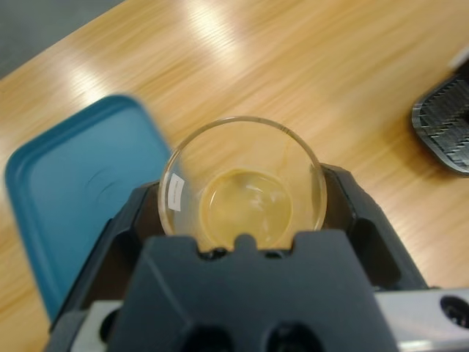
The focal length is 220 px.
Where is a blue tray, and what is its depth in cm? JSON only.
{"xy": [69, 199], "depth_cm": 22.4}
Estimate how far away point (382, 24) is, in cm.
23.8
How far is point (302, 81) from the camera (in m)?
0.231
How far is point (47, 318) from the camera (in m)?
0.200
